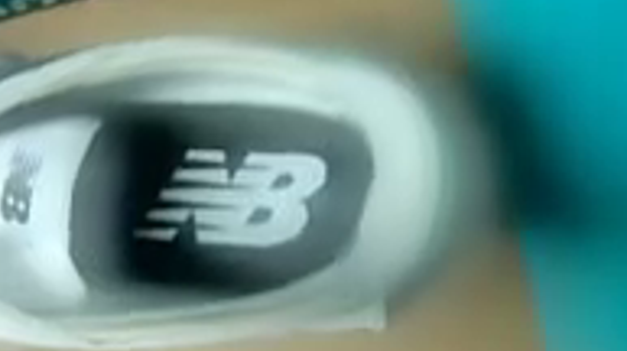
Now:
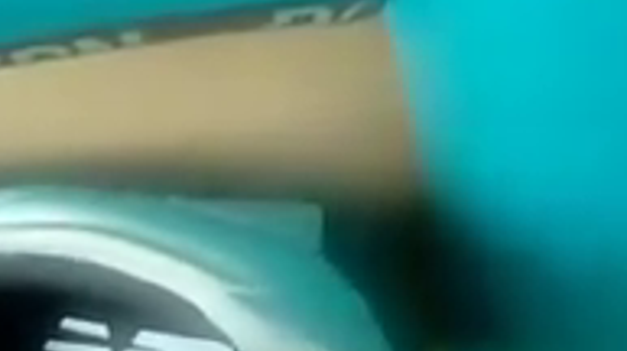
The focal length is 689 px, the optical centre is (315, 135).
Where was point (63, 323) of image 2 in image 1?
[188, 154]
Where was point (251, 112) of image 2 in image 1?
[322, 5]
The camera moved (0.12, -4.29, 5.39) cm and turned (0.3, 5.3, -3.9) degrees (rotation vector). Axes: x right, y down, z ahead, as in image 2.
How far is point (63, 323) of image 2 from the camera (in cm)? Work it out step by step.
Same point in image 1: (188, 154)
Lens distortion: too large to triangulate
Depth by eye ≈ 15.9 cm
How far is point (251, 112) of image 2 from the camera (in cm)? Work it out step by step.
Same point in image 1: (322, 5)
Lens distortion: small
Without the rotation = (322, 5) rotated by (-0.3, -5.3, 3.9) degrees = (267, 7)
Shift in y = 7 - 112 = -105 px
Pixels from centre = 7 - 135 = -128 px
Depth = (focal length * move down - pixels from centre * move ahead) / shift = (689 * (-4.29) - (-128) * 5.39) / (-105) = (-2955.81 - (-689.92)) / (-105) = -2265.89 / (-105) = 21.6 cm
